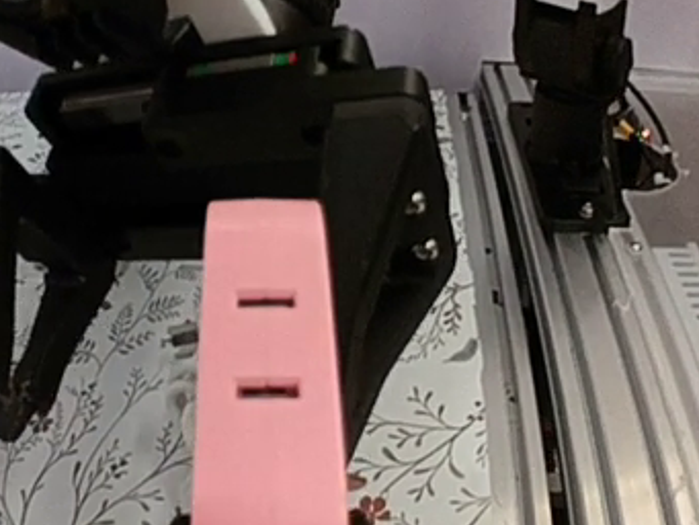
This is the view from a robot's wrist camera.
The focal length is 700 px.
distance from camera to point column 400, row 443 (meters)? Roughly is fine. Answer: 0.35 meters
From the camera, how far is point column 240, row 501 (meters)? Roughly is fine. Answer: 0.07 meters
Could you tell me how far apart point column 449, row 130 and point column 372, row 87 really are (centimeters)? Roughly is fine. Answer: 50 centimeters
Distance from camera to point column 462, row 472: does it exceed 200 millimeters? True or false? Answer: true
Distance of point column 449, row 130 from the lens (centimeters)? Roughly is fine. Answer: 64 centimeters
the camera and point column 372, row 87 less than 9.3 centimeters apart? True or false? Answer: false
